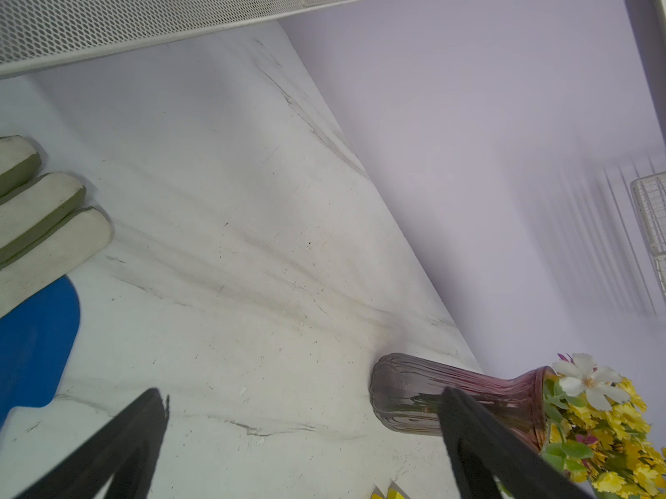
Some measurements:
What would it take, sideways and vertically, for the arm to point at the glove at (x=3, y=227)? Left by 9 in; up by 0 in.
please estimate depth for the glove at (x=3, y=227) Approx. 8 in.
